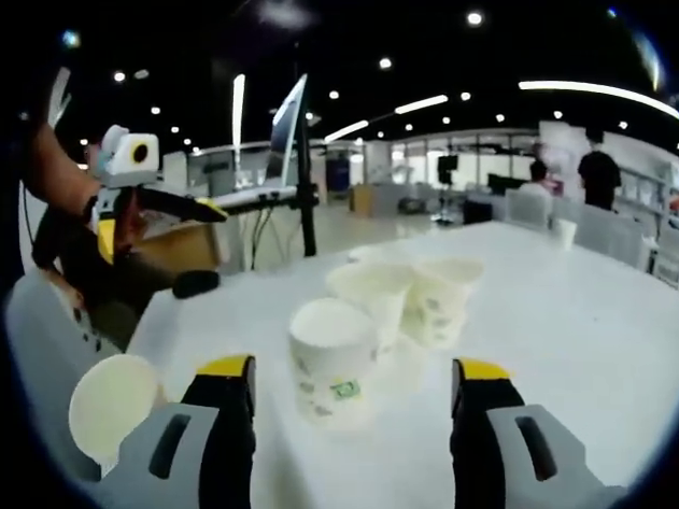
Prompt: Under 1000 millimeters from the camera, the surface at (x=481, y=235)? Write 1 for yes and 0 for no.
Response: 1

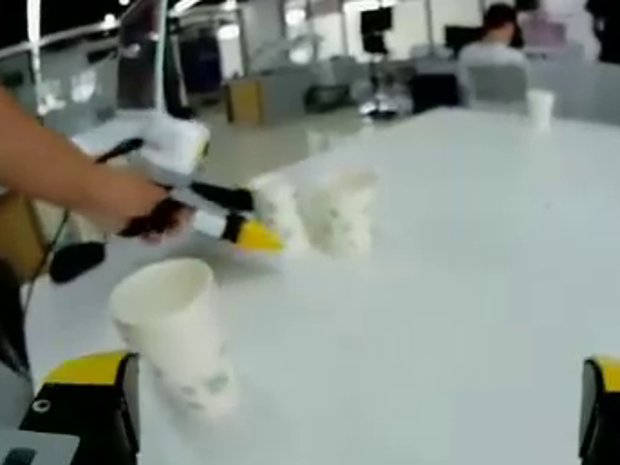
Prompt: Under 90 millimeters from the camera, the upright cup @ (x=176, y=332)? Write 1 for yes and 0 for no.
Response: 0

